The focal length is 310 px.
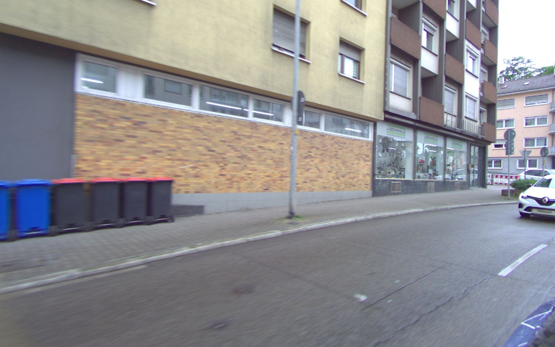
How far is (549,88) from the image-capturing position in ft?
132

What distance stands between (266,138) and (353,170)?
4.71m

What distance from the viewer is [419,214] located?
32.6 ft

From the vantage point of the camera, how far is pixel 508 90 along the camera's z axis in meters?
43.2

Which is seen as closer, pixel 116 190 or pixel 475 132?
pixel 116 190

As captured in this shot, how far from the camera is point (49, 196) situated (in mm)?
6057

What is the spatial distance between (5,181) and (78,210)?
4.23 ft

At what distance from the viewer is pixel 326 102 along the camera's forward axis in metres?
11.3

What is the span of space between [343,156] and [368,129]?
93.7 inches

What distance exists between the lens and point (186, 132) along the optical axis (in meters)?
8.37

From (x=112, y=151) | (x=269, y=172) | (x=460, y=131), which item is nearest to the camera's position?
(x=112, y=151)

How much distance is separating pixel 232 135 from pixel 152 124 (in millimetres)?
2318

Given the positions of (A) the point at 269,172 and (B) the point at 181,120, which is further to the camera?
(A) the point at 269,172

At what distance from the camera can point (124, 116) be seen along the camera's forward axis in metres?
7.38

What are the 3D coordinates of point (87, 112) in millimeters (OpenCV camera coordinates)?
(-4178, -1295, 6899)

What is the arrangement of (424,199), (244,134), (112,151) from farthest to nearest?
1. (424,199)
2. (244,134)
3. (112,151)

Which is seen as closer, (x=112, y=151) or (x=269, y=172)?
(x=112, y=151)

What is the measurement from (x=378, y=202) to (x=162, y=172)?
783 cm

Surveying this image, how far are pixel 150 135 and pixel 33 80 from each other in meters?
2.46

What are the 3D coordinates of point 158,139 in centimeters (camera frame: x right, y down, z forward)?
(-301, -84, 792)

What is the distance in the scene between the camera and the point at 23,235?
5.91m

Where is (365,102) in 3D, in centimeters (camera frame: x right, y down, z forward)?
(368, -282, 1287)

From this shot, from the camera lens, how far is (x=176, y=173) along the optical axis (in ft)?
27.0
